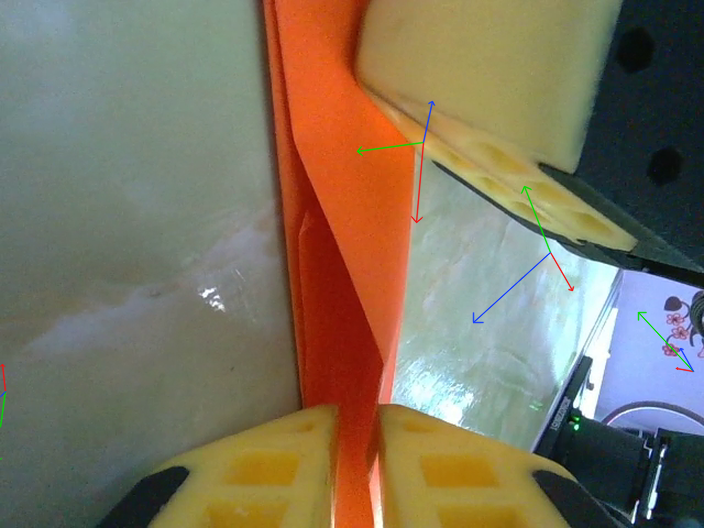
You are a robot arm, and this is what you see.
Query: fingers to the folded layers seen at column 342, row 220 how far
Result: I estimate 4.0 centimeters.
